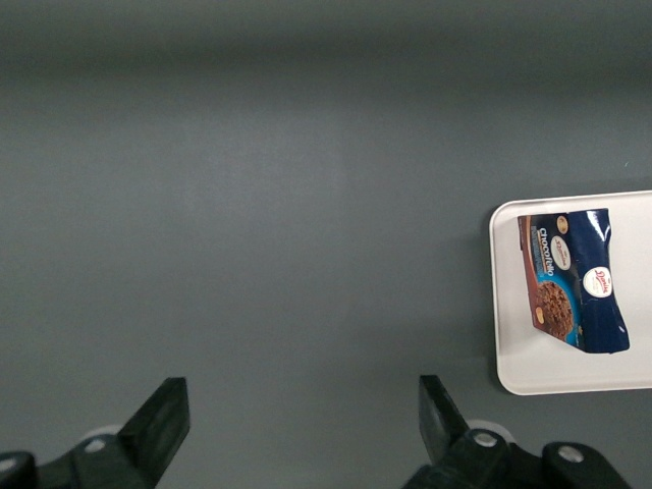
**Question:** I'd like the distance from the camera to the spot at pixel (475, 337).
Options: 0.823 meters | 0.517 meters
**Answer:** 0.517 meters

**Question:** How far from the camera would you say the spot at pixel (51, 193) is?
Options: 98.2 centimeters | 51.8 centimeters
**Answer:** 51.8 centimeters

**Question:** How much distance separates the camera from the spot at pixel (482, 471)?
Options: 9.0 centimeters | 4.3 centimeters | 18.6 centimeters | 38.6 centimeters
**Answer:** 9.0 centimeters

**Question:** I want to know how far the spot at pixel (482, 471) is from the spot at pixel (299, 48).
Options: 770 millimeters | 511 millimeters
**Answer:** 511 millimeters

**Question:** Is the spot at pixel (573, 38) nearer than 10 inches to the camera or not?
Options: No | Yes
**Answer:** No

